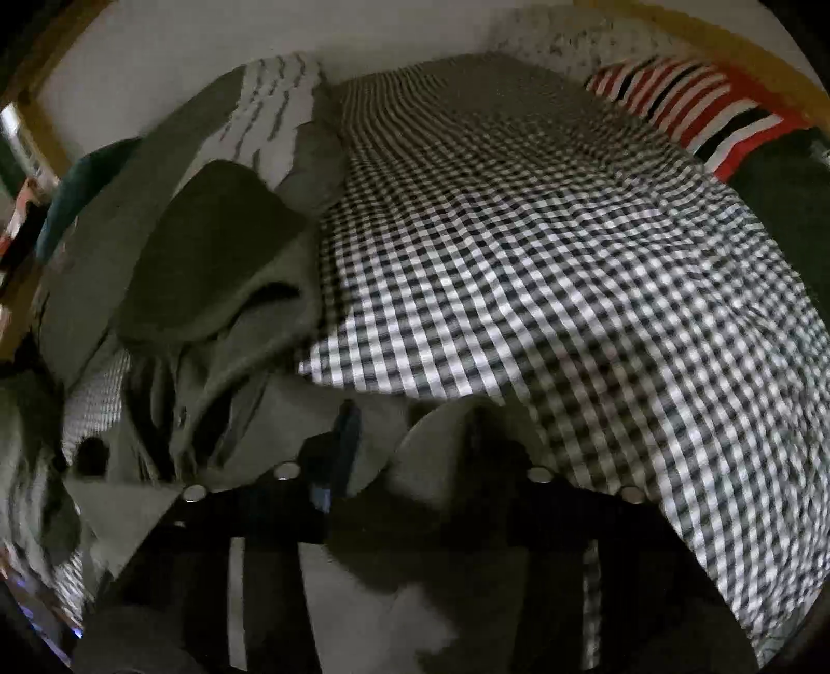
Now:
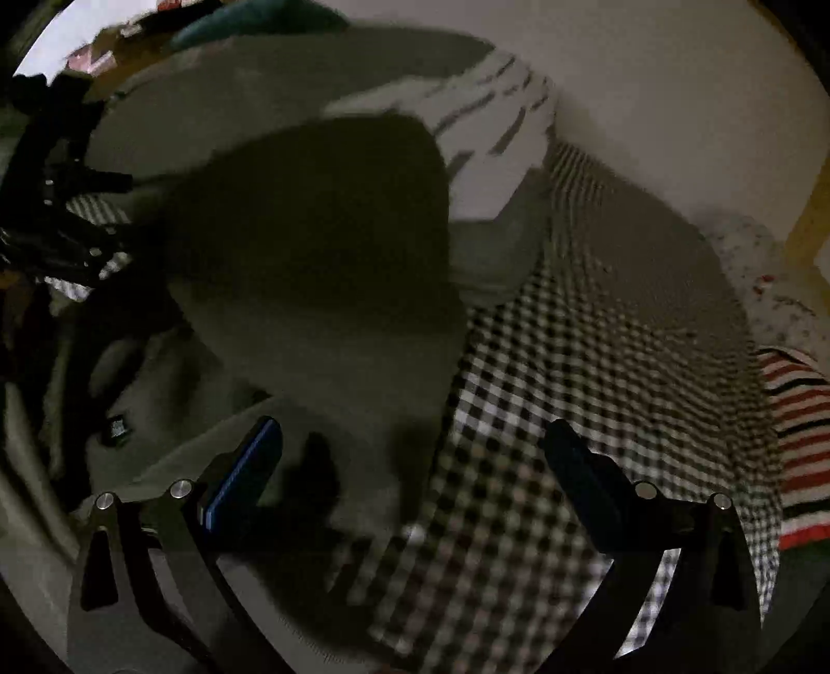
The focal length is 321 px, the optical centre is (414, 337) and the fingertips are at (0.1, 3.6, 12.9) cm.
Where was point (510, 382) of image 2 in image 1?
[362, 236]
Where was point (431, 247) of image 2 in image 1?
[269, 209]
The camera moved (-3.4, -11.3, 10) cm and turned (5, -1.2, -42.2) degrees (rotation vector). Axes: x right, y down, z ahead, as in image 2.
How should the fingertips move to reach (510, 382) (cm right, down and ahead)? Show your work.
In image 1: (362, 236)
Lens distortion: too large to triangulate
Depth ~ 19.6 cm
Right of the camera ~ 6.1 cm
Down from the camera ~ 2.9 cm
From the fingertips = (right, down, depth) - fingertips = (6.1, 2.9, 19.6) - (0.1, 3.6, 12.9) = (6.0, -0.7, 6.7) cm
Would the fingertips close on that exact spot? no
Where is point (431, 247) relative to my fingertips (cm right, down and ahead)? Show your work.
In image 1: (269, 209)
Lens distortion: too large to triangulate
Depth ~ 19.4 cm
Right of the camera ~ 1.1 cm
Down from the camera ~ -5.6 cm
From the fingertips = (right, down, depth) - fingertips = (1.1, -5.6, 19.4) - (0.1, 3.6, 12.9) = (1.0, -9.2, 6.5) cm
Would the fingertips close on that exact spot? no
